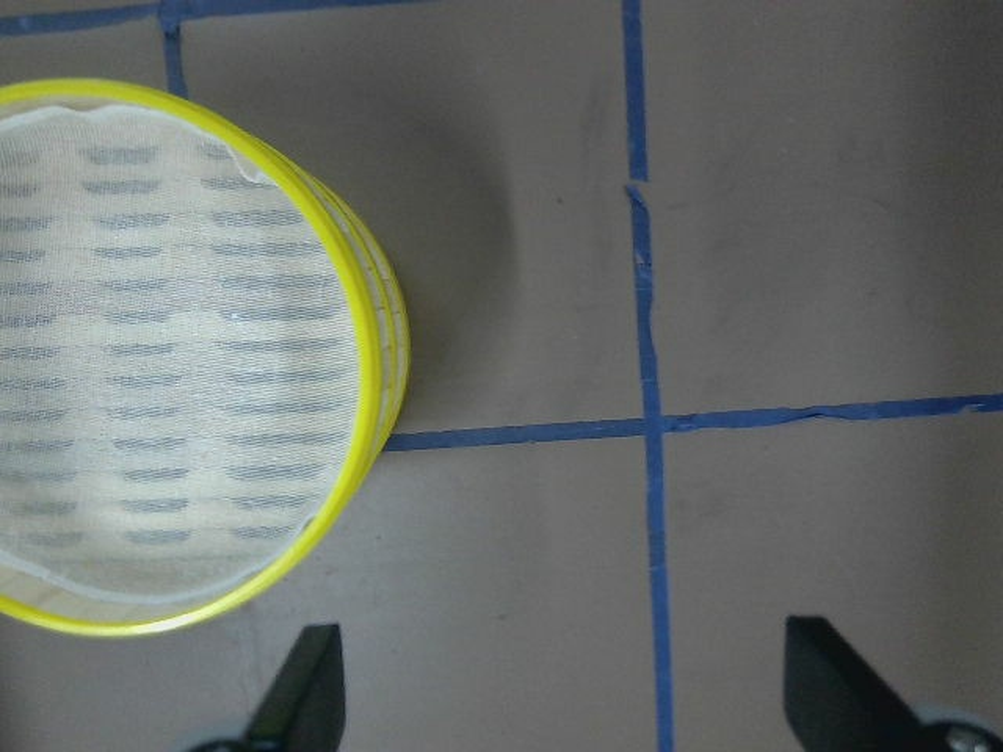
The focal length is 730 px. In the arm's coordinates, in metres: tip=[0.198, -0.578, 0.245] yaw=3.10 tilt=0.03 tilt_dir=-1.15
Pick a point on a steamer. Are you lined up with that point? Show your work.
Steamer: pixel (159, 362)
Where the gripper would land: (534, 441)
Offset right in the picture ≈ -0.166 m
Offset up in the picture ≈ 0.054 m
Picture right, in the arm's axes = (cos(yaw), sin(yaw)) = (cos(3.10), sin(3.10)) = (-0.999, 0.042)
Picture up, in the arm's axes = (-sin(yaw), cos(yaw)) = (-0.042, -0.999)
Move = offset right × picture right + offset up × picture up = -0.166 × (-0.999, 0.042) + 0.054 × (-0.042, -0.999) = (0.164, -0.061) m
New position = tip + move = (0.198, -0.578) + (0.164, -0.061) = (0.362, -0.639) m
Distance to move = √(0.164² + (-0.061)²) = 0.175 m
Lined up (within 0.02 m)? 0.175 ≥ 0.02, so no
